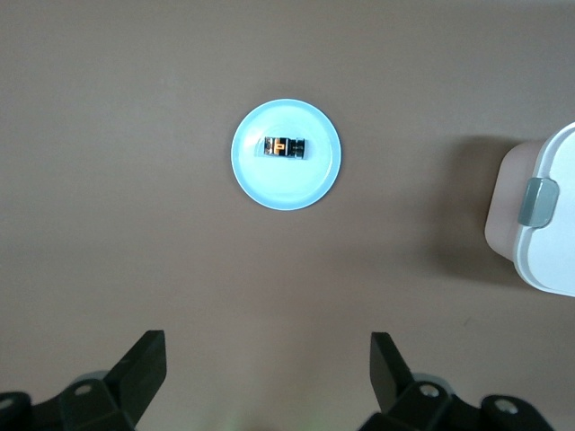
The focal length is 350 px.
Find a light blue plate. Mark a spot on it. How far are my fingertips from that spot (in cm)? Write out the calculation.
Where the fingertips would meet: at (268, 350), depth ≈ 16.4 cm
Light blue plate: at (280, 183), depth ≈ 60.5 cm
Forward = object depth - fingertip depth = 60.5 - 16.4 = 44.1 cm
Right of the fingertips ≈ -0.6 cm
Down from the fingertips ≈ -12.4 cm
Total distance = √(forward² + right² + down²) = √(44.1² + (-0.6)² + (-12.4)²) = 45.8 cm
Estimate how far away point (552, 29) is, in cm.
56.0
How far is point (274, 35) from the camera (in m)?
0.572
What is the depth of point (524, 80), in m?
0.574
